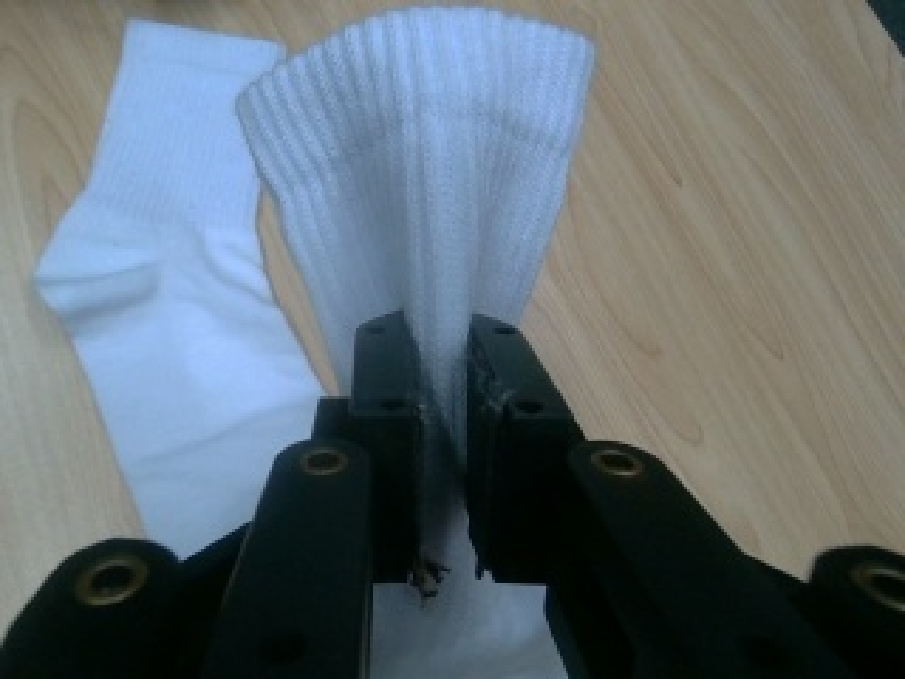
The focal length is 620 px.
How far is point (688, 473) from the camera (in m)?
0.271
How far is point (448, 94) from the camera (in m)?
0.104
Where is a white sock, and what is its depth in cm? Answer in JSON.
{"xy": [151, 275], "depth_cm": 24.8}
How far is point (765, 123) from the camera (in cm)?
33.4
